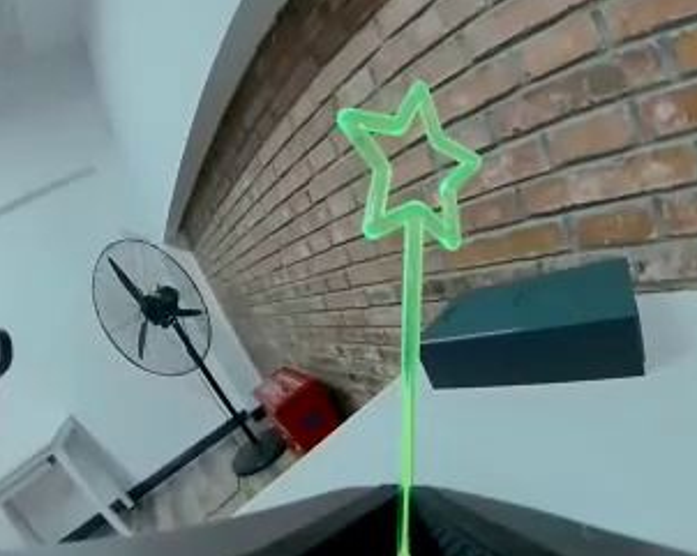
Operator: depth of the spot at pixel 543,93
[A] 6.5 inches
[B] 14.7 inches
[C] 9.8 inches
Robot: B
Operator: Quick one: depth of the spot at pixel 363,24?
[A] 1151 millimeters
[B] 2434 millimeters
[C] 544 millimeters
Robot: C
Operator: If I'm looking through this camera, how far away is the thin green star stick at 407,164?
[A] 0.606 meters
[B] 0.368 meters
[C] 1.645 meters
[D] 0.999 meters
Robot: A
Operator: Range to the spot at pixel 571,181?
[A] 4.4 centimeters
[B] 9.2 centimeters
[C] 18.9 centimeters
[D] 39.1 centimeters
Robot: D
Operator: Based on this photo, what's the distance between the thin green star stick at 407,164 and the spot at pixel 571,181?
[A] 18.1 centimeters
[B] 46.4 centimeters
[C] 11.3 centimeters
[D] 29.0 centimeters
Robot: D
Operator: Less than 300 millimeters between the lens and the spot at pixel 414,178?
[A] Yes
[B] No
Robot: B
